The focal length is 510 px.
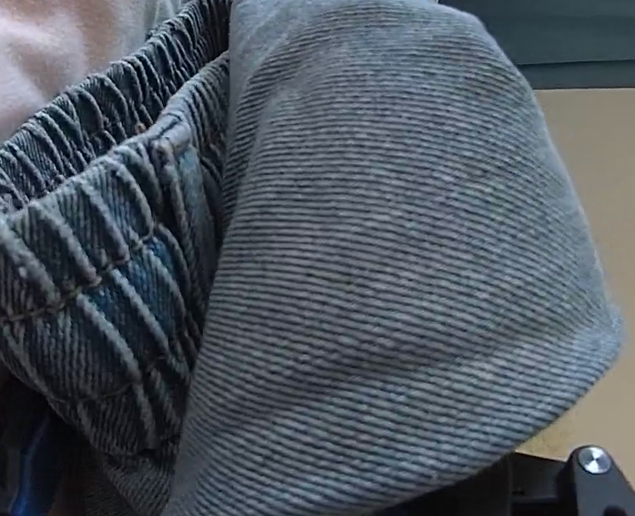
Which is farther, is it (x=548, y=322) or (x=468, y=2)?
(x=468, y=2)

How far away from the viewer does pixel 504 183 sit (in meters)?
0.070

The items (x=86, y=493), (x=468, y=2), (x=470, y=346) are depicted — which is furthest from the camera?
(x=468, y=2)

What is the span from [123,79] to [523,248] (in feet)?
0.271

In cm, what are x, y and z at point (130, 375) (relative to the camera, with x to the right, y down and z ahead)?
(-3.0, 2.0, 7.8)

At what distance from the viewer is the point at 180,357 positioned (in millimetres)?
82

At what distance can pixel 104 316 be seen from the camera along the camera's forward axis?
0.241ft

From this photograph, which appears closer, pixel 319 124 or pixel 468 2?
pixel 319 124

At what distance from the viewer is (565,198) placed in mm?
72

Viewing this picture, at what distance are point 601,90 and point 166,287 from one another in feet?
7.108

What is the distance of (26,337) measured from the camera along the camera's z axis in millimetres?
71

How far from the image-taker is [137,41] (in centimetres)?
11.5

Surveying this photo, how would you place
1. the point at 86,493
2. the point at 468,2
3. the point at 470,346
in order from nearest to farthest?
the point at 470,346 → the point at 86,493 → the point at 468,2

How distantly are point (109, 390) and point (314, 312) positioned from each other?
0.038 meters

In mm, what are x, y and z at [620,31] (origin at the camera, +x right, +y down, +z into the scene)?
(1165, -759, 1498)

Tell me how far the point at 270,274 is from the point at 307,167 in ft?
0.056

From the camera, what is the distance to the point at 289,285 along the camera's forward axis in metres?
0.069

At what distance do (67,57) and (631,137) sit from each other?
206.2 cm

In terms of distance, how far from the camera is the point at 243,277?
0.240ft

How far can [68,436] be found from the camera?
90mm

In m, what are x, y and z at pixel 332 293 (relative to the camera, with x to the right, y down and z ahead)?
(0.002, 0.005, 0.067)

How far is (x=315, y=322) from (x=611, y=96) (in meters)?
2.162
